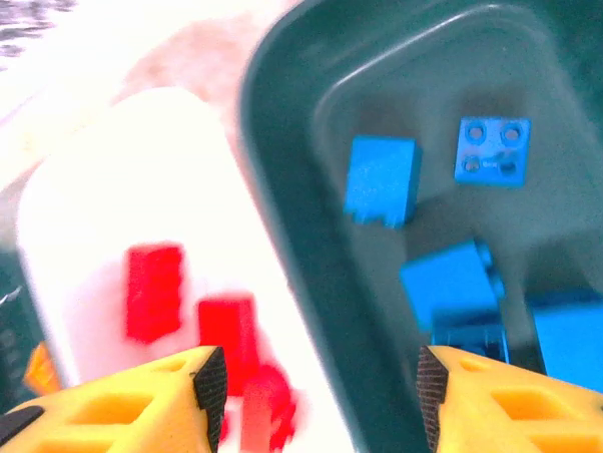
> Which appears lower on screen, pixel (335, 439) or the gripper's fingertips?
pixel (335, 439)
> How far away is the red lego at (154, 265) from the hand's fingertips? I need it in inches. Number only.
7.8
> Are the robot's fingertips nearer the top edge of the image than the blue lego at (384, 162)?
no
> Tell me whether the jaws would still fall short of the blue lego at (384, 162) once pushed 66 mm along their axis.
yes
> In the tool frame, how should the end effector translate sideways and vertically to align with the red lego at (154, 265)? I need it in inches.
4.3 to the left; 2.7 down
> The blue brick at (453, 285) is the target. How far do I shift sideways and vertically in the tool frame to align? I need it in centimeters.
6.2 to the right; 3.8 down
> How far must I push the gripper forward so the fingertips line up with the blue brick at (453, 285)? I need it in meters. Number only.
0.085
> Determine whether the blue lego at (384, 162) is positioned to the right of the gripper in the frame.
yes
